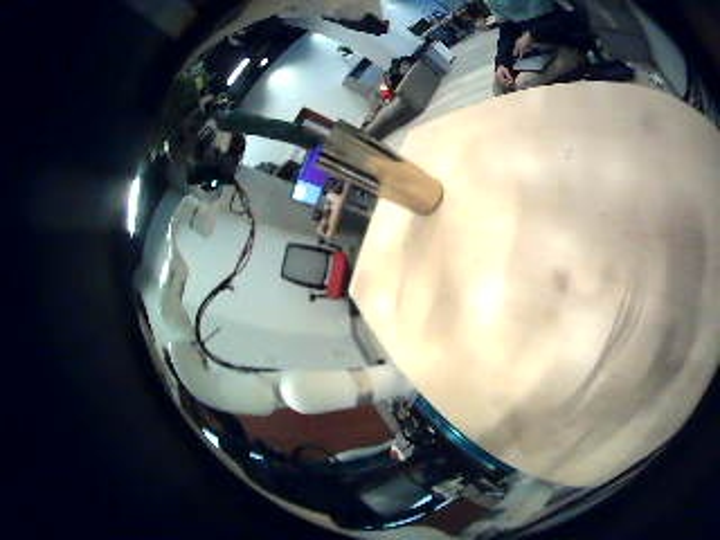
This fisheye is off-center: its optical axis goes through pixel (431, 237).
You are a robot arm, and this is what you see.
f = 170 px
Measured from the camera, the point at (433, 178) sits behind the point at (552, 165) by 6 inches.
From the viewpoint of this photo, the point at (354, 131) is 10 inches away.
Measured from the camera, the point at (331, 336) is 66 inches away.
